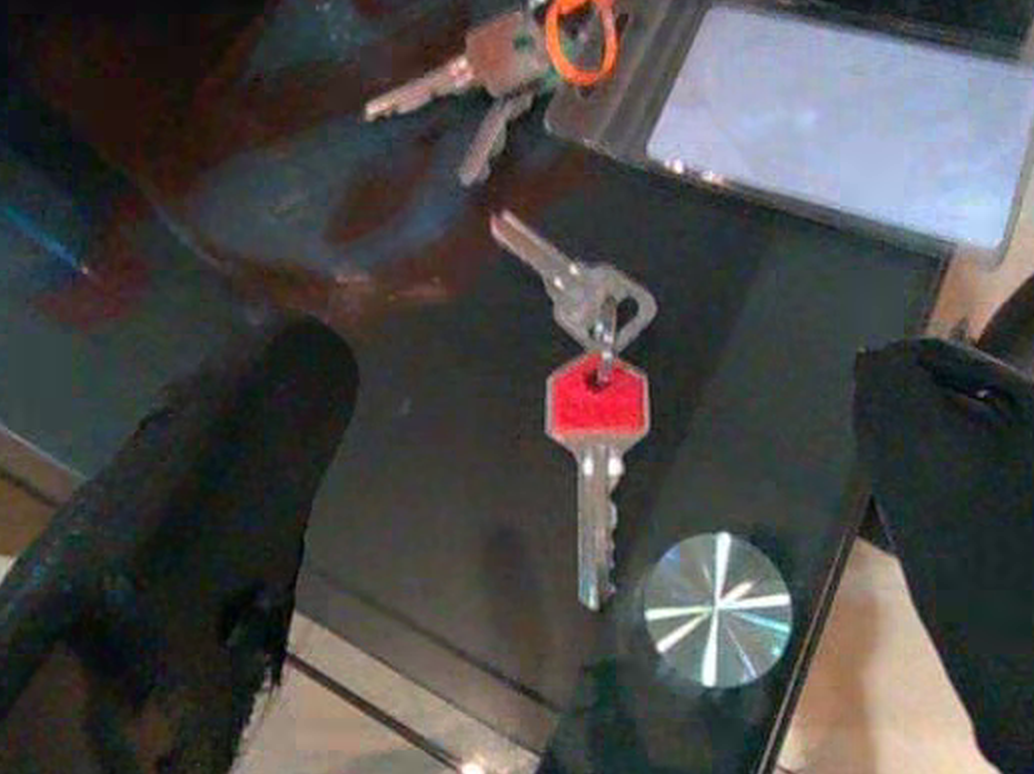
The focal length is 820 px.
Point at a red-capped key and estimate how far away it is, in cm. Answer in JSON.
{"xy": [597, 421], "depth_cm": 17.3}
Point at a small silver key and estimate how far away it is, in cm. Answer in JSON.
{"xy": [581, 287], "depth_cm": 18.8}
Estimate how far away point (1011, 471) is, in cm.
7.1
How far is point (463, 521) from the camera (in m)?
0.179
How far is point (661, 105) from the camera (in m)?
0.205
